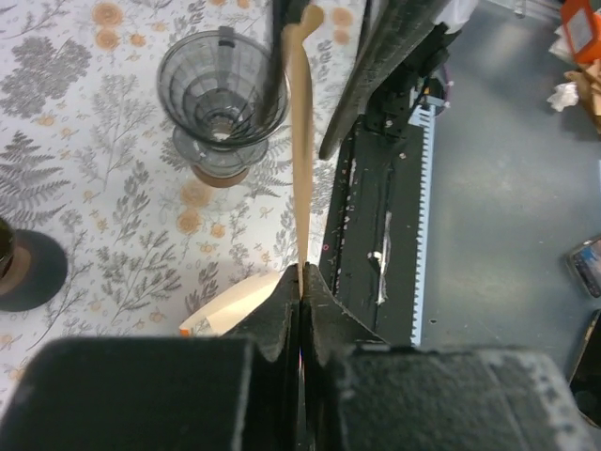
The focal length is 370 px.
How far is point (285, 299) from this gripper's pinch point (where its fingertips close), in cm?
4.3

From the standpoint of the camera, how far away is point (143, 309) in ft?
1.412

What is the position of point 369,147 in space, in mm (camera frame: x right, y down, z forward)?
(96, -120, 557)

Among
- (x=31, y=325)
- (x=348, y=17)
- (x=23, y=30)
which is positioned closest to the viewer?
(x=31, y=325)

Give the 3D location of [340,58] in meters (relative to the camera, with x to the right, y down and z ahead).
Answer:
(0.055, -0.269, 0.588)

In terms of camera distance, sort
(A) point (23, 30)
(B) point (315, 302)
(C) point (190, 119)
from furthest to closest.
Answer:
1. (A) point (23, 30)
2. (C) point (190, 119)
3. (B) point (315, 302)

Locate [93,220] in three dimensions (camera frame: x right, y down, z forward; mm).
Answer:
(-257, -8, 441)

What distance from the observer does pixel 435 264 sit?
1.747ft

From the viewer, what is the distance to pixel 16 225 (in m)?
0.420

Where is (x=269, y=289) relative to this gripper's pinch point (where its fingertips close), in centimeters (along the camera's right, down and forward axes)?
(-4.5, 6.0, 31.5)

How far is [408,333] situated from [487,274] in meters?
0.161

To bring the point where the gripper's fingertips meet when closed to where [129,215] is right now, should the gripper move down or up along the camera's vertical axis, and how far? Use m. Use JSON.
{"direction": "up", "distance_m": 0.033}

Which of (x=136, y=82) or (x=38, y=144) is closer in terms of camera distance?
(x=38, y=144)

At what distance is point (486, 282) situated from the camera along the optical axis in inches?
21.44

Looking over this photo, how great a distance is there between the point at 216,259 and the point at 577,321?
0.553m

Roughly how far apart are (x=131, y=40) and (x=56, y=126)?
0.526 feet

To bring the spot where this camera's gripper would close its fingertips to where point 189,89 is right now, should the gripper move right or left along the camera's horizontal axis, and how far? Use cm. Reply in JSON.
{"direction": "left", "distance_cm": 9.9}

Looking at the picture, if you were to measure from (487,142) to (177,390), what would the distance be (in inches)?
26.75

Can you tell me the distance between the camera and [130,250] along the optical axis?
44.3 cm

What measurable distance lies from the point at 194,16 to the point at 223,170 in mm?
334

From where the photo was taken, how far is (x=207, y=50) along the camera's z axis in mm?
309

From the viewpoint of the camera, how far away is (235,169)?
35.9 cm

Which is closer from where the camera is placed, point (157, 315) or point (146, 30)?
point (157, 315)

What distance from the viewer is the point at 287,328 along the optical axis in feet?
0.283

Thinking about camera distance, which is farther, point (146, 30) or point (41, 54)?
point (146, 30)

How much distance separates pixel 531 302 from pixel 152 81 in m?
0.640

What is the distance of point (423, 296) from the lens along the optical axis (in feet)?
1.691
